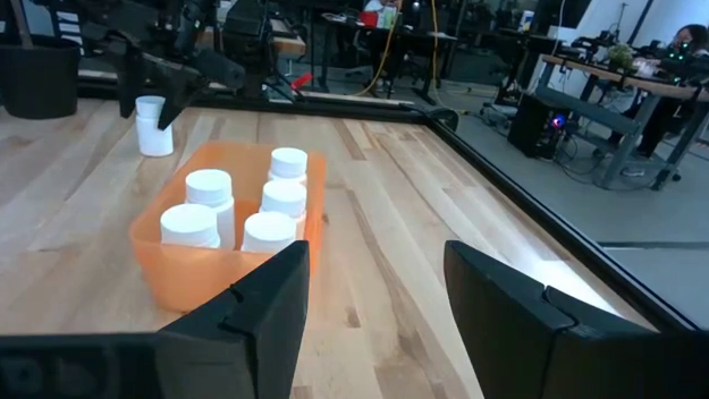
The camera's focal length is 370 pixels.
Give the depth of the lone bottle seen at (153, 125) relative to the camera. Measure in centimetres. 45.2 cm.
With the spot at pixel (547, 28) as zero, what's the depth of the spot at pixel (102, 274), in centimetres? Depth difference is -325.9 cm.
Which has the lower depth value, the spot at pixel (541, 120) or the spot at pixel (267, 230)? The closer one is the spot at pixel (267, 230).
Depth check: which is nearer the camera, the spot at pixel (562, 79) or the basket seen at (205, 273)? The basket seen at (205, 273), it seems.
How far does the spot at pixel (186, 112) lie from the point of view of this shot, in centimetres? The camera is 63.6 cm from the spot at pixel (186, 112).
